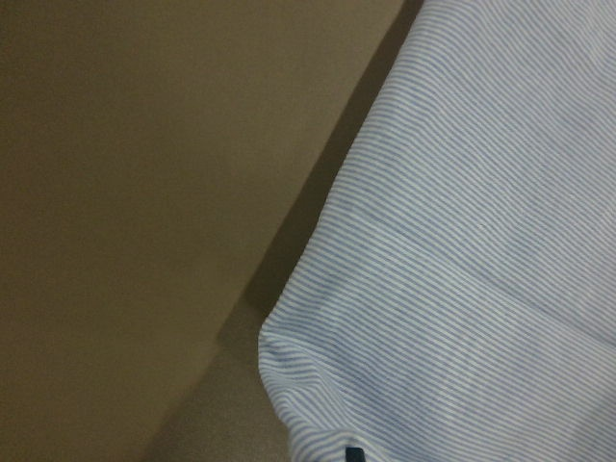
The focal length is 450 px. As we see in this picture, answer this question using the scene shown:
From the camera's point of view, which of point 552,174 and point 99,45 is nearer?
point 99,45

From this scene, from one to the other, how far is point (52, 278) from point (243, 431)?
3.99 inches

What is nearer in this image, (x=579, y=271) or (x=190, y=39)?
(x=190, y=39)

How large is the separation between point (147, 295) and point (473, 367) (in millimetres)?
148

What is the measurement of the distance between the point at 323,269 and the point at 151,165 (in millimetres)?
81

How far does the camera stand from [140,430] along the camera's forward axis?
0.184m

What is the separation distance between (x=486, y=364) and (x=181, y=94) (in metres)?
0.181

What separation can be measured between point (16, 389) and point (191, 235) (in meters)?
0.088

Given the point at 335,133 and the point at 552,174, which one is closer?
the point at 335,133

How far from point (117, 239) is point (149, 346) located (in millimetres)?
46

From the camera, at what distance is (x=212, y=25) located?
18.3 cm

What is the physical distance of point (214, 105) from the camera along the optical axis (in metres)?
0.184

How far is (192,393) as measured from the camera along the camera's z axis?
189mm

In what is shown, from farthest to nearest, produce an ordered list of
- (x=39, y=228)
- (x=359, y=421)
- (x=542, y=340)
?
(x=542, y=340)
(x=359, y=421)
(x=39, y=228)

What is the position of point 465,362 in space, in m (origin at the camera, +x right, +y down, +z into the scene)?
(0.072, 0.059, 0.206)

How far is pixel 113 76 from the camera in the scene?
6.86 inches

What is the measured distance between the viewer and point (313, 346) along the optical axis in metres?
0.183

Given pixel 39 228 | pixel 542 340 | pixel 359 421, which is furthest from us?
pixel 542 340

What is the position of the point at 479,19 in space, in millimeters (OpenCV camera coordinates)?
(80, -100, 208)

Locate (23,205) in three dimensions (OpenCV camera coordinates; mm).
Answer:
(-107, -11, 168)

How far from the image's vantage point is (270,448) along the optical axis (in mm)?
199

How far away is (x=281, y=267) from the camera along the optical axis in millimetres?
195

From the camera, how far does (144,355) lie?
183mm
